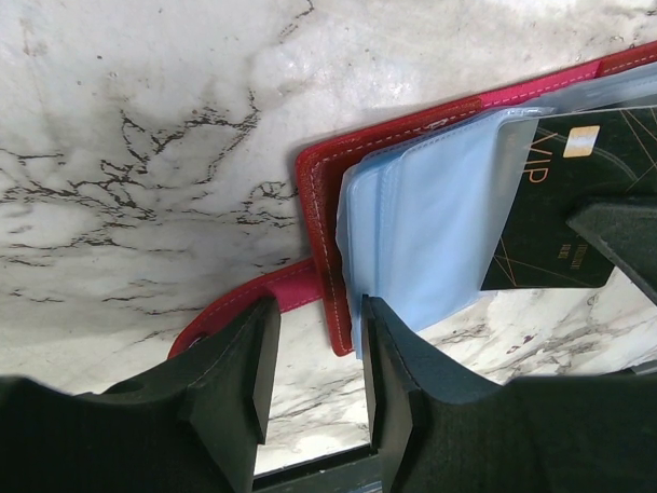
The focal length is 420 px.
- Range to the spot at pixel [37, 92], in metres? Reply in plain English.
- The distance between the lens and the spot at pixel [37, 92] is 0.085 m.
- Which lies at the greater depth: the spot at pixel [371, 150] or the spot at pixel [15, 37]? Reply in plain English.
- Checking the spot at pixel [371, 150] against the spot at pixel [15, 37], the farther from the camera turns out to be the spot at pixel [371, 150].
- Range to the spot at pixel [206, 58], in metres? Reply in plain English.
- The spot at pixel [206, 58] sits 0.092 m from the camera.
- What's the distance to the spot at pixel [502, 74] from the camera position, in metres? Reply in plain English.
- The spot at pixel [502, 74] lies at roughly 0.121 m from the camera.
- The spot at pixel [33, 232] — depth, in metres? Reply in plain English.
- The distance between the lens and the spot at pixel [33, 232] is 0.104 m.
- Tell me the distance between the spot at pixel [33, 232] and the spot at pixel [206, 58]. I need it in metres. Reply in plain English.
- distance from the spot at pixel [33, 232] to the spot at pixel [206, 58] is roughly 0.060 m
